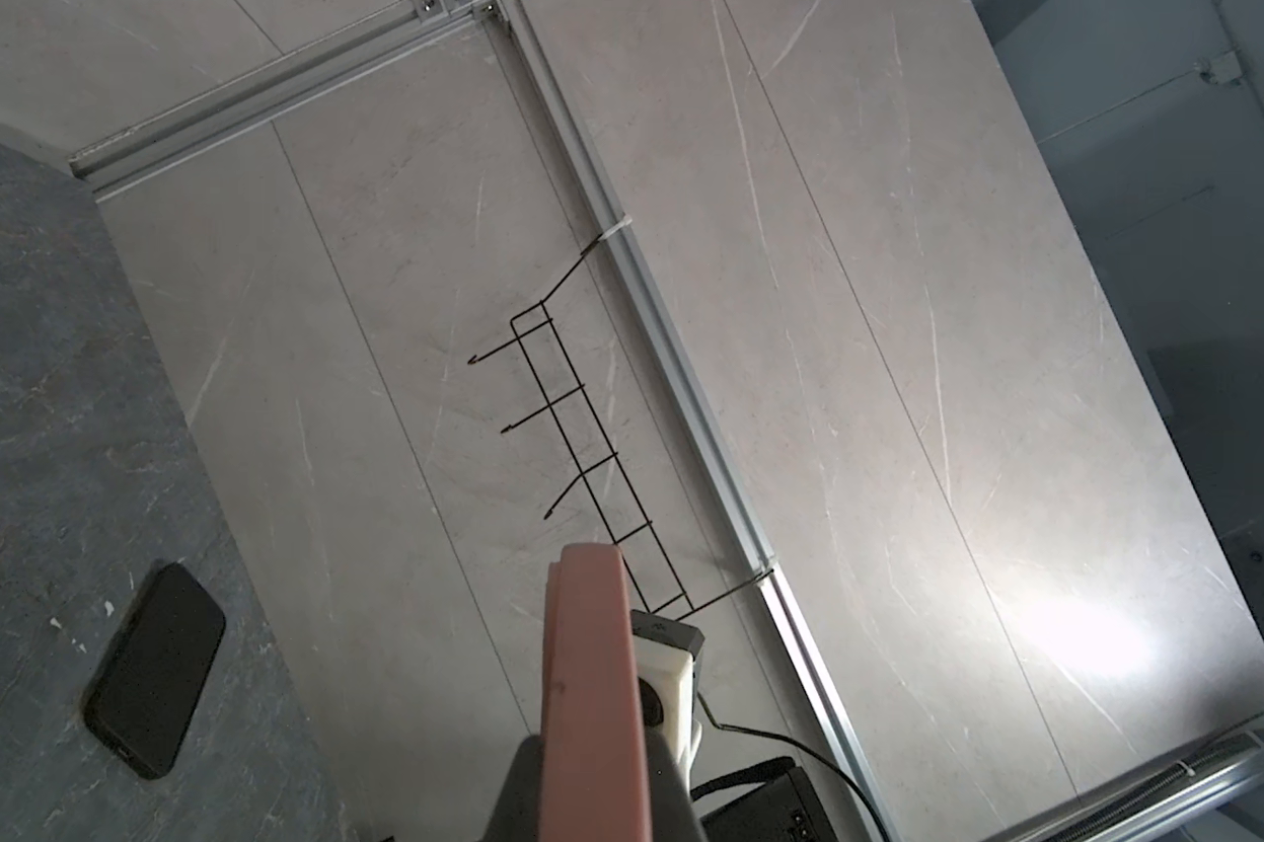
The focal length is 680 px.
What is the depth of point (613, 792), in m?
0.067
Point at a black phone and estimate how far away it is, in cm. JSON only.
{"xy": [140, 707], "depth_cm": 46.6}
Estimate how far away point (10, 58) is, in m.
0.559
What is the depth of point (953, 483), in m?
0.734
